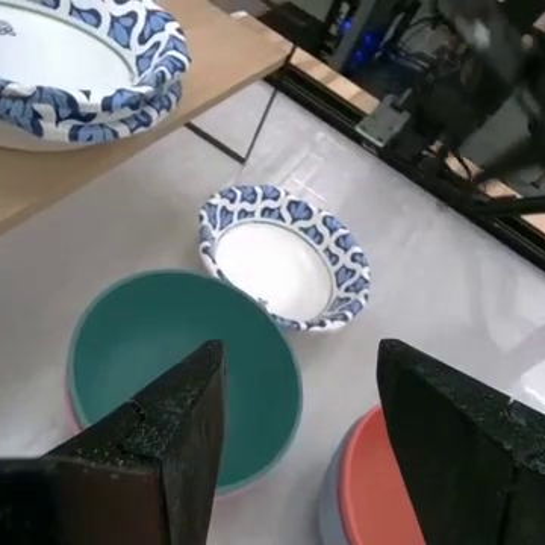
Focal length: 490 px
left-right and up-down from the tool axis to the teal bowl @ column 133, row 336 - left: 9.5 centimetres / down: 9.5 centimetres
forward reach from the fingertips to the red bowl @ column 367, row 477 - 17.3 centimetres
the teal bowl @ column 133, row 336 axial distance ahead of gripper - 20.1 centimetres
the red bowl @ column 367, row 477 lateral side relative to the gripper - right
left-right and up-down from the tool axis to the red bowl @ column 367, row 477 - right: 6.4 centimetres / down: 18.9 centimetres
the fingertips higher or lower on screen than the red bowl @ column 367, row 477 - higher
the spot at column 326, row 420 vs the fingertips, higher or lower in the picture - lower
